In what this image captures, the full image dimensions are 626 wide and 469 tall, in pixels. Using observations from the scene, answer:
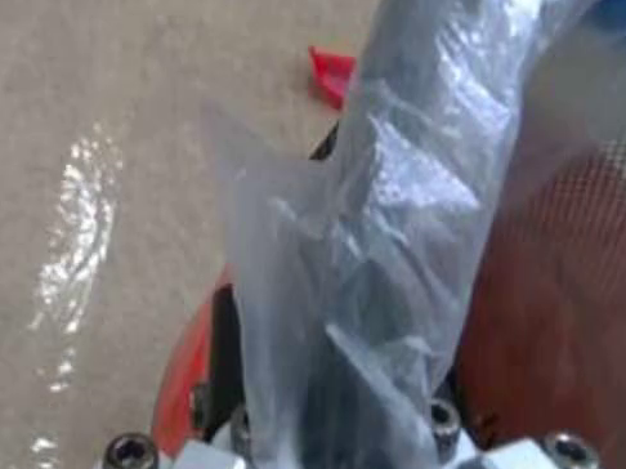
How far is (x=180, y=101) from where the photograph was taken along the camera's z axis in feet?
1.832

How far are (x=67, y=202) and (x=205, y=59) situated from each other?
7.24 inches

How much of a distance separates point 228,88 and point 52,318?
243 mm

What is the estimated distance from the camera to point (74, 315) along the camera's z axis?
1.420 ft

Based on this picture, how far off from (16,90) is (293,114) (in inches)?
9.81

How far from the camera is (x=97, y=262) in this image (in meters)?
0.457

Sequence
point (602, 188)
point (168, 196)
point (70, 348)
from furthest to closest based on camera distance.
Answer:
point (168, 196)
point (70, 348)
point (602, 188)

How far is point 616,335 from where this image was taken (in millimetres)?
241

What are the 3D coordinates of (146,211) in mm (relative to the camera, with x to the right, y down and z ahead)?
(-135, -14, 494)

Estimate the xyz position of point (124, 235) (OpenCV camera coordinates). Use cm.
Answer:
(-14.7, 0.0, 47.6)

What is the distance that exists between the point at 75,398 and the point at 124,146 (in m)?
0.173

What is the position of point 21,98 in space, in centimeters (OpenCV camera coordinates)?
(-23.8, -8.3, 49.1)

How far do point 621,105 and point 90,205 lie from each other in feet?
1.245

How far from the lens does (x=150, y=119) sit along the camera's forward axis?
21.08 inches

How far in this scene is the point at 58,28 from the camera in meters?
0.537

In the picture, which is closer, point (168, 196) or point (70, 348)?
point (70, 348)

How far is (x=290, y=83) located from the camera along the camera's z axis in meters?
0.624

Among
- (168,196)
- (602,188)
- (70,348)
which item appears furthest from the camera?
(168,196)

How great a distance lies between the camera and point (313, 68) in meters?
0.618

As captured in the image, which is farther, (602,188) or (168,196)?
(168,196)

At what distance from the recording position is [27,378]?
40.2cm

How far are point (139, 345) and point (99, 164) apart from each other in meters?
0.124
